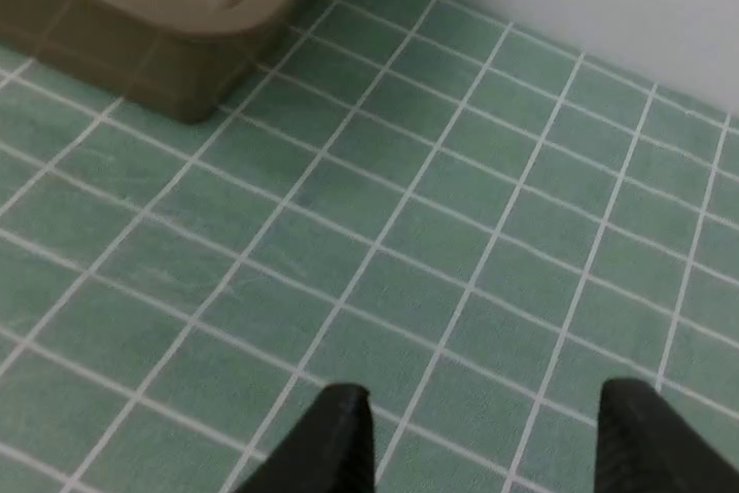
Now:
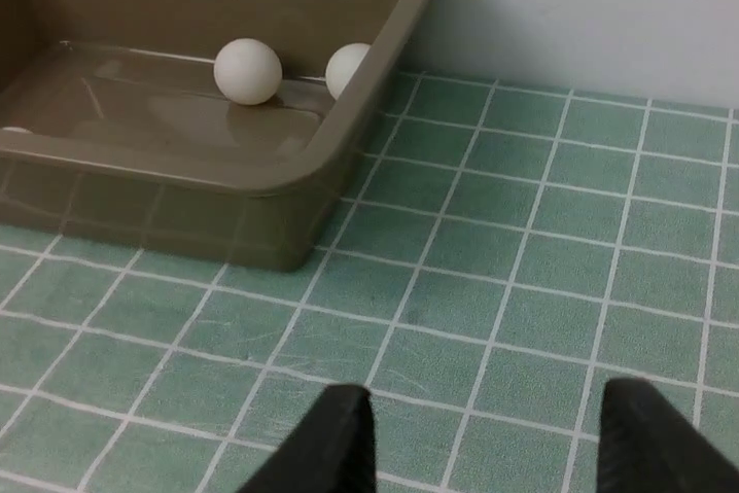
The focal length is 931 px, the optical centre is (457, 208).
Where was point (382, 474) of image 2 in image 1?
[240, 344]
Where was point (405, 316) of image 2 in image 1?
[296, 198]
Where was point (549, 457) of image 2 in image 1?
[407, 364]
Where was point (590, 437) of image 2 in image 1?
[451, 355]
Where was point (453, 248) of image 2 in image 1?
[360, 144]
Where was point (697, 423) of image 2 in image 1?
[553, 366]
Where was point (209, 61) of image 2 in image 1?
out of view
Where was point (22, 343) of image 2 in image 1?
out of view
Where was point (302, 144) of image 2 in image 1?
out of view
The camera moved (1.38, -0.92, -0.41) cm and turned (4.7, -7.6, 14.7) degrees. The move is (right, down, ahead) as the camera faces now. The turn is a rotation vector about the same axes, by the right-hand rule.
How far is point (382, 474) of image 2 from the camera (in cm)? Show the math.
In image 1: (240, 344)
Lens distortion: small
Corrected for the turn = (240, 344) rotated by (-4.7, 7.6, -14.7) degrees = (414, 454)
Shift in x = 414 - 382 = 32 px
Pixels from centre = 414 - 457 = -43 px
Depth = (focal length * move right - pixels from centre * move ahead) / shift = (931 * 1.38 - (-43) * (-0.41)) / 32 = (1284.78 - 17.63) / 32 = 1267.15 / 32 = 39.6 cm
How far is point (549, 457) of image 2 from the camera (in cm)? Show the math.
In image 1: (407, 364)
Lens distortion: small
Corrected for the turn = (407, 364) rotated by (-4.7, 7.6, -14.7) degrees = (582, 436)
Shift in x = 582 - 549 = 33 px
Pixels from centre = 582 - 457 = 125 px
Depth = (focal length * move right - pixels from centre * move ahead) / shift = (931 * 1.38 - 125 * (-0.41)) / 33 = (1284.78 - (-51.25)) / 33 = 1336.03 / 33 = 40.5 cm
